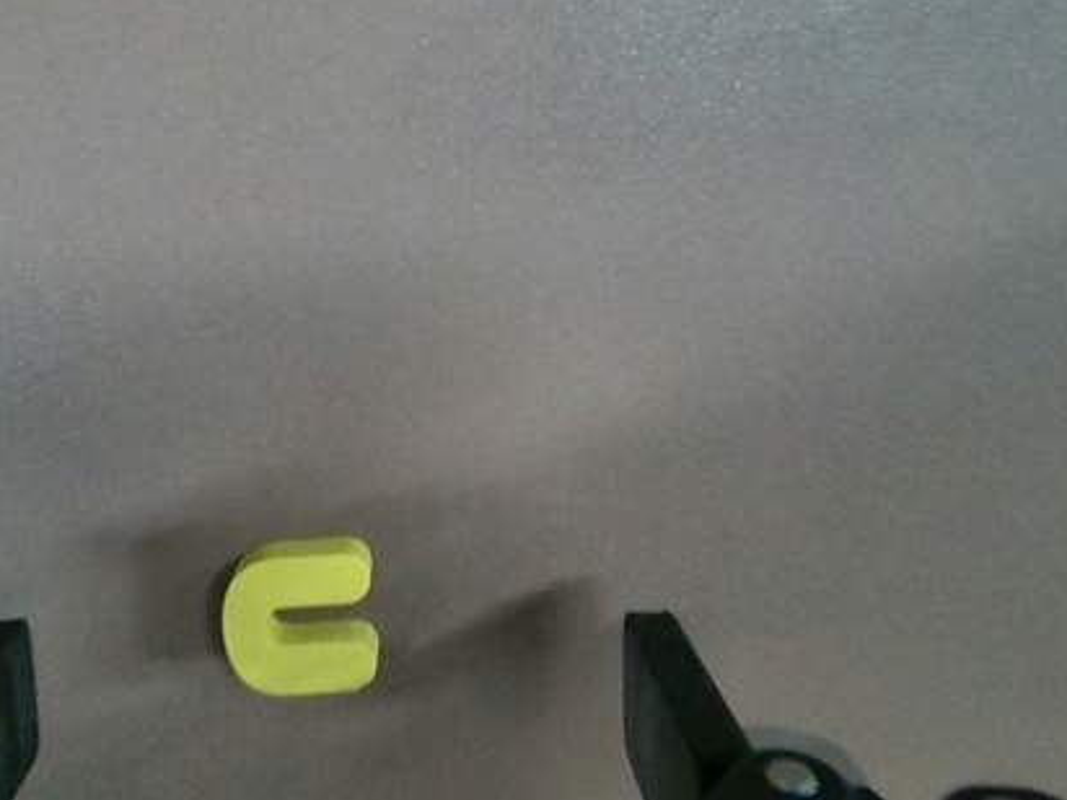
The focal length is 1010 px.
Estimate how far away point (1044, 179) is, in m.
0.160
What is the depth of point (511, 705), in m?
0.168
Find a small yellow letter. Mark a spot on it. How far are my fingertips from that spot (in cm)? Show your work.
Where the fingertips would meet: at (330, 630), depth ≈ 16.4 cm
Small yellow letter: at (330, 656), depth ≈ 16.1 cm
Forward = object depth - fingertip depth = 16.1 - 16.4 = -0.3 cm
Right of the fingertips ≈ 0.0 cm
Down from the fingertips ≈ 0.3 cm
Distance = √(forward² + right² + down²) = √((-0.3)² + 0.0² + 0.3²) = 0.4 cm
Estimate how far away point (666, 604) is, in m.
0.166
